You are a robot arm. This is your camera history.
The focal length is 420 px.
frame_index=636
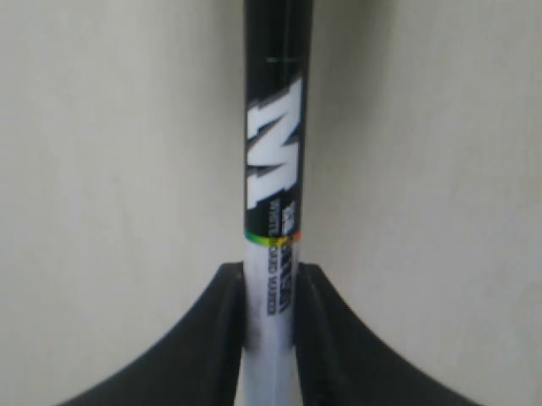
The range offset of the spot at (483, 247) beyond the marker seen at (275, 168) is 3.0 centimetres.
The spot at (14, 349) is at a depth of 27.2 centimetres.
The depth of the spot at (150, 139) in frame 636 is 16.2 centimetres.
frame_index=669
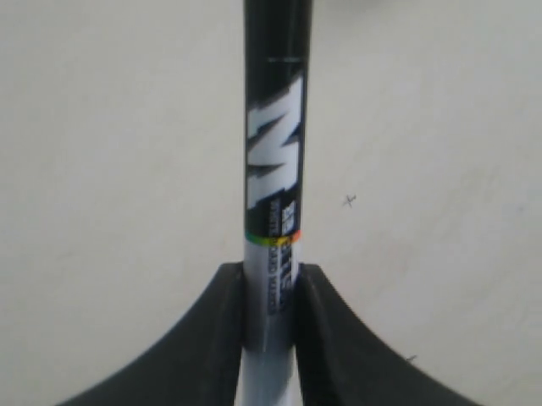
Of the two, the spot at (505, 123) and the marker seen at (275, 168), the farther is the spot at (505, 123).
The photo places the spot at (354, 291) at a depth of 27.4 centimetres.
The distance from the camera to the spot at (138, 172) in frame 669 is 30.0 centimetres.
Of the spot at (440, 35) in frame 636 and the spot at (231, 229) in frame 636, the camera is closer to the spot at (440, 35) in frame 636.
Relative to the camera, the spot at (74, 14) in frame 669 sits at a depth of 30.9 centimetres.
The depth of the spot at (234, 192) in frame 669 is 28.9 centimetres.
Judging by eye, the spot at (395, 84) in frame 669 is 27.4 centimetres from the camera.
